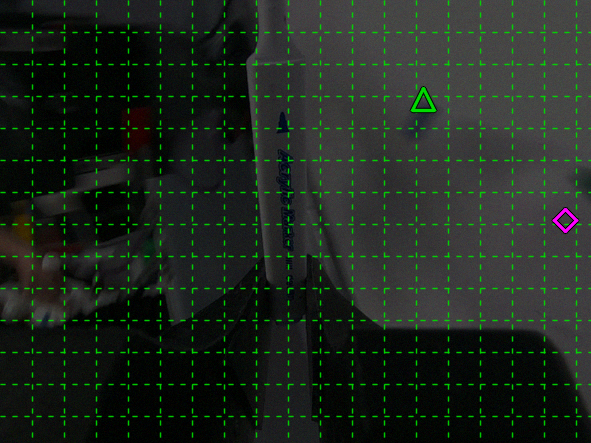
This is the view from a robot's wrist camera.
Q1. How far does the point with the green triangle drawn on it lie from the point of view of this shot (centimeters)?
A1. 30.5 cm.

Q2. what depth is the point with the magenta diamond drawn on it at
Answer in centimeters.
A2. 23.2 cm.

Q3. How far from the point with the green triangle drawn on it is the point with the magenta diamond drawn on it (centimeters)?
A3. 14.2 cm.

